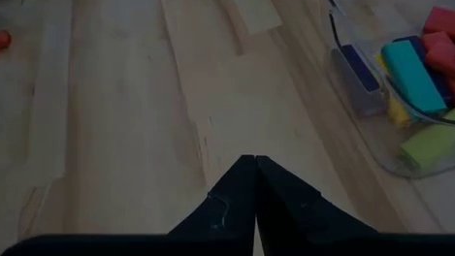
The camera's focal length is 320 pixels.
**Question:** What distance separates the blue block at x=439, y=80 from the green block at x=405, y=65?
**Answer:** 34 mm.

**Question:** depth from camera for the blue block at x=439, y=80
**Answer:** 271 mm.

**Question:** Check whether the green block at x=405, y=65 measures more than 14 mm from side to side.
**Answer:** Yes.

